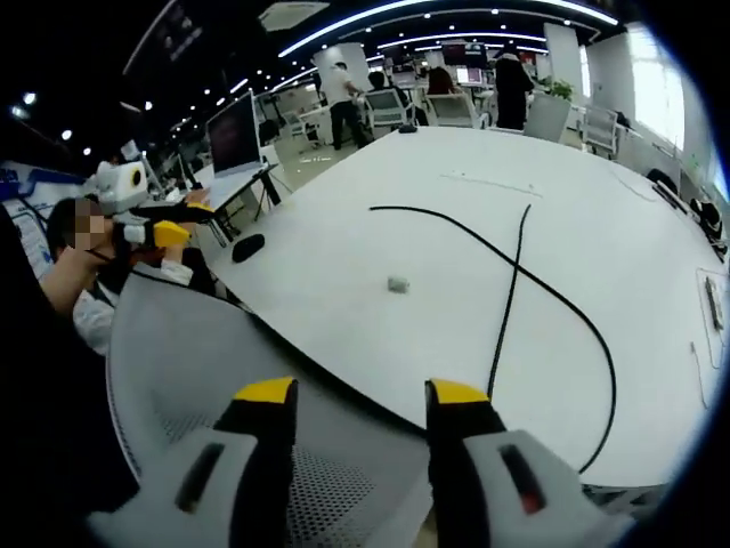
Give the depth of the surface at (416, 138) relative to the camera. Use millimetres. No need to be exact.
900
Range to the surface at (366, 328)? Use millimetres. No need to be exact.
334
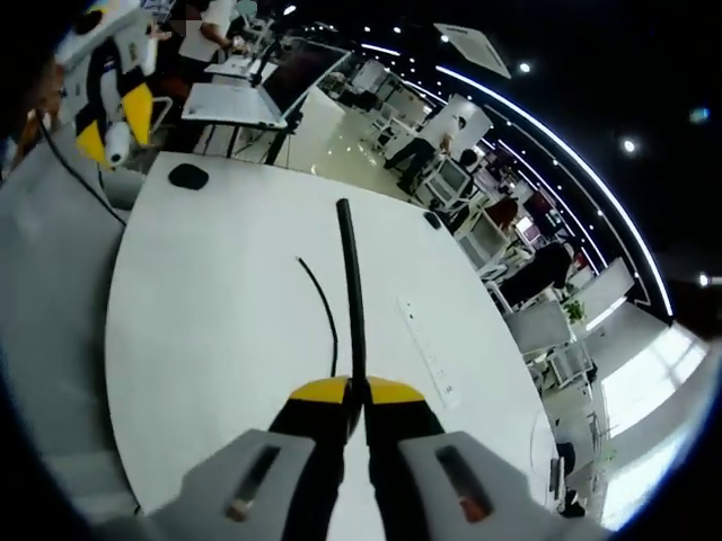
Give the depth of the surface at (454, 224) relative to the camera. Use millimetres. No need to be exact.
3152
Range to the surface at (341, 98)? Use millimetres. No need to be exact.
4275
